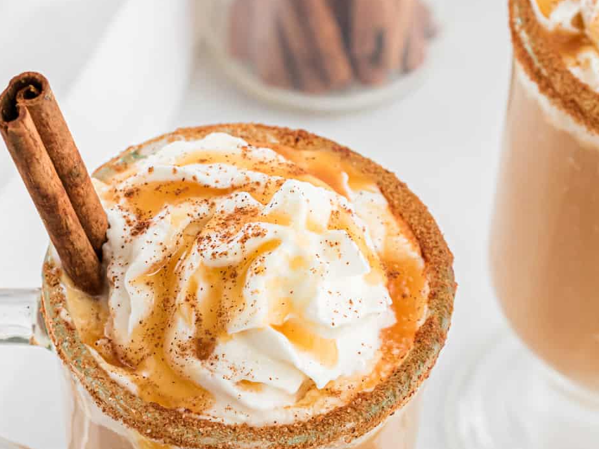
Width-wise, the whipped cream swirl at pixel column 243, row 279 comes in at 2.1 in.
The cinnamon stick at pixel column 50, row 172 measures 0.4 in across.
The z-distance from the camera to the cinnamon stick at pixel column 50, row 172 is 15.2 in.
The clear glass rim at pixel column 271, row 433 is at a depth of 15.2 in.
